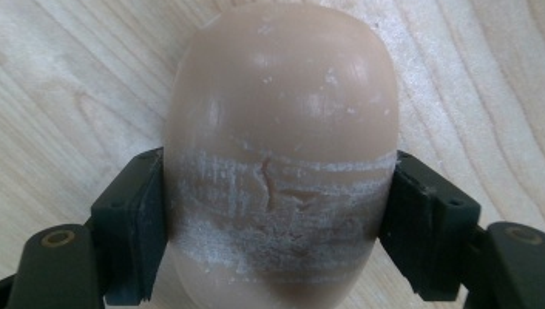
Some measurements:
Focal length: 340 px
Which lies at a shorter distance from the camera: the spot at pixel (457, 36) or the spot at pixel (539, 247)?
spot at pixel (539, 247)
At what distance from the camera does the spot at pixel (199, 179) appear? Report lengths in centimeters. Round it. Just the number.
7
What's the depth to the spot at pixel (405, 213)? Report lengths in centimeters. Round it. Just the number.
8
